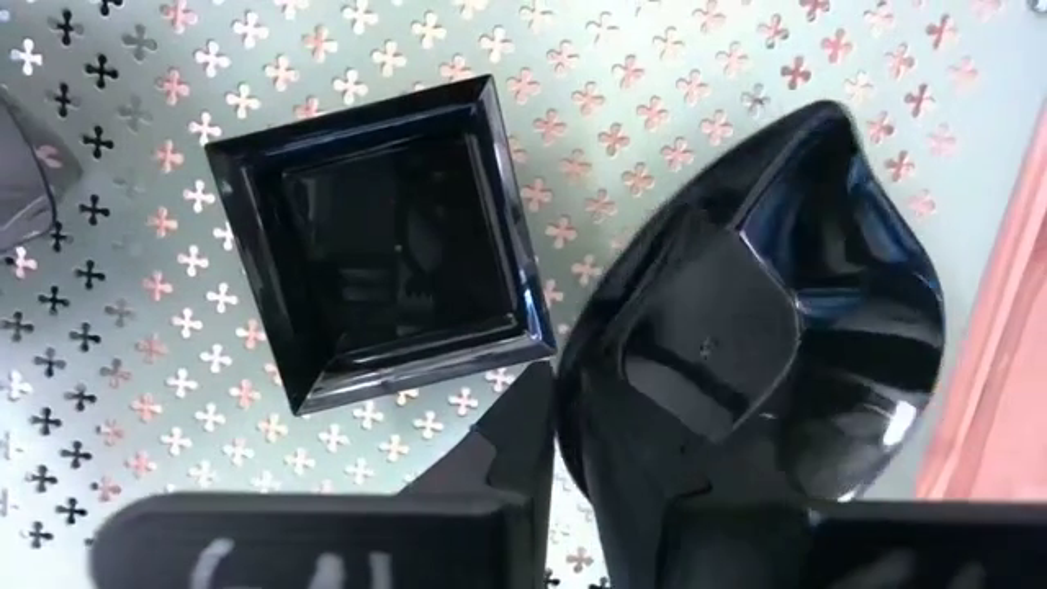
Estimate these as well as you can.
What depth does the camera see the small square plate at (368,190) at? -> Approximately 12.2 cm.
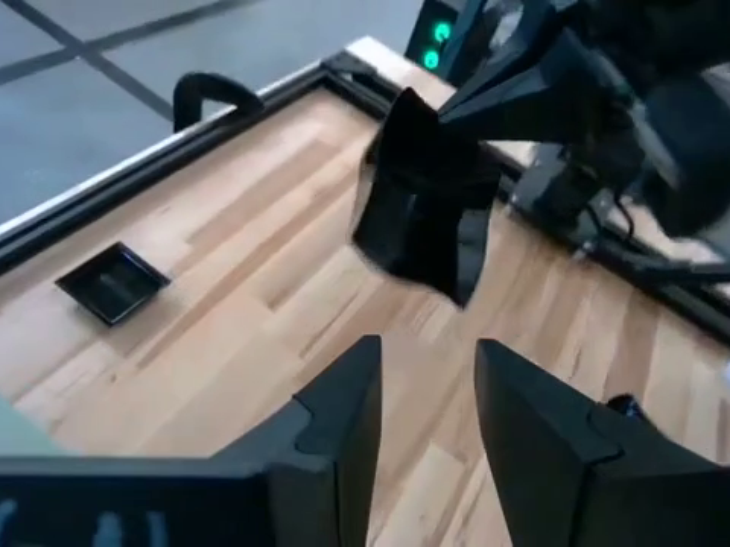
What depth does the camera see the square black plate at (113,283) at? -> Approximately 41.0 cm.
